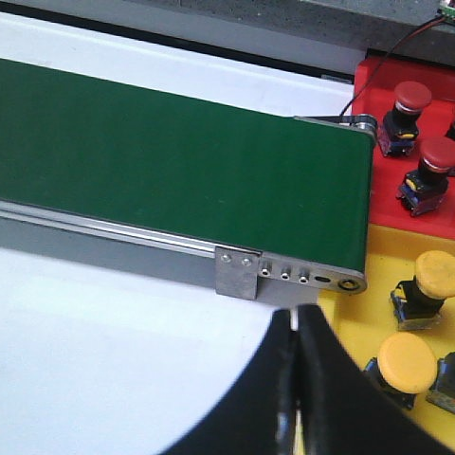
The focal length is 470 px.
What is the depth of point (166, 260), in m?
0.40
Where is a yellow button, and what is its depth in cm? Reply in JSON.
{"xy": [440, 272], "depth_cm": 33.9}
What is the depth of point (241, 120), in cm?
41.8
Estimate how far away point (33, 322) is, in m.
0.36
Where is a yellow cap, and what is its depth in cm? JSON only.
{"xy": [406, 357], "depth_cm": 29.9}
